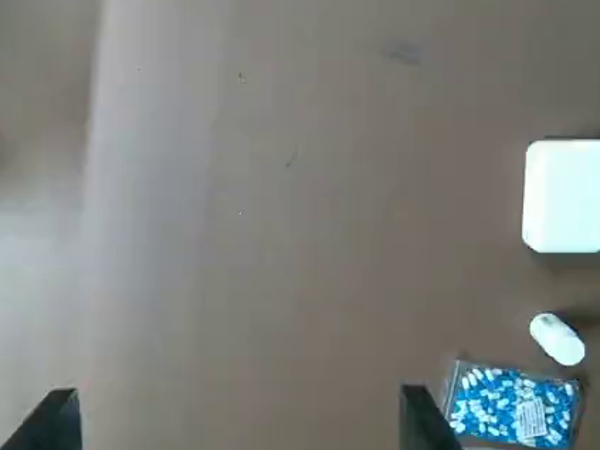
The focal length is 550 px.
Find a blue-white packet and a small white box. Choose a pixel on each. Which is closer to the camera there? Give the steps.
Blue-white packet: pixel (514, 406), depth ≈ 57.9 cm
Small white box: pixel (568, 195), depth ≈ 51.7 cm
Comparison: 51.7 < 57.9
Closer: small white box
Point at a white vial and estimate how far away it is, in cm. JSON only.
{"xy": [556, 338], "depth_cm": 53.2}
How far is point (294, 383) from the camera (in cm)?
60.4
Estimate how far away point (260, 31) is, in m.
0.54
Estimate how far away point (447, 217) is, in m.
0.56
